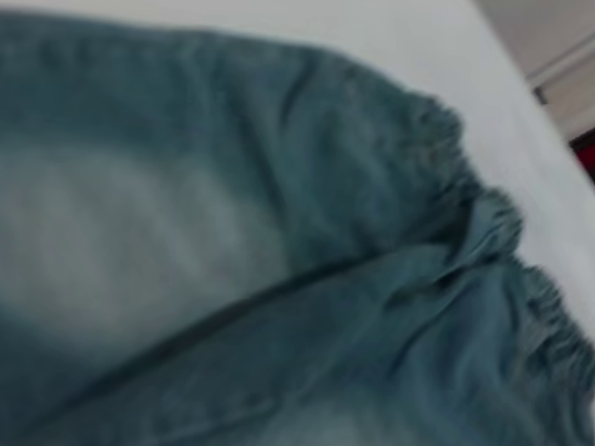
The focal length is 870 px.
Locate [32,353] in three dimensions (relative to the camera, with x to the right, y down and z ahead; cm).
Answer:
(-10.3, 5.1, 33.5)

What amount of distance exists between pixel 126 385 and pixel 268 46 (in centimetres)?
31.1

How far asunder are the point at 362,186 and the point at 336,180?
0.022 meters

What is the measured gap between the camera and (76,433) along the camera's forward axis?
1.068ft

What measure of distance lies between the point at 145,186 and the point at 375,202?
0.650 ft

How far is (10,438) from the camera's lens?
309mm

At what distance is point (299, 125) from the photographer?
1.889 feet

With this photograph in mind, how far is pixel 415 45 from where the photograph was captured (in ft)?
2.717

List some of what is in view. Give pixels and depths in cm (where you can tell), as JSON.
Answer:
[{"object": "shorts", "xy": [109, 243], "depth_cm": 39.6}, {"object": "waist", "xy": [508, 272]}]

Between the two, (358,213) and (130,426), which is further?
(358,213)

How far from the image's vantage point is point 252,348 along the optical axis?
0.420 metres

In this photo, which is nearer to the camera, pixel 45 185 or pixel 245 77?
pixel 45 185

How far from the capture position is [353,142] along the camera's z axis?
60.8 cm

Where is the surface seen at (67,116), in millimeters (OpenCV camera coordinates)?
(-113, -52, 421)

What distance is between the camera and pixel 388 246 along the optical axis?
1.866ft

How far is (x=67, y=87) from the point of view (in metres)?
0.432

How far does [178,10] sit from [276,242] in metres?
0.178
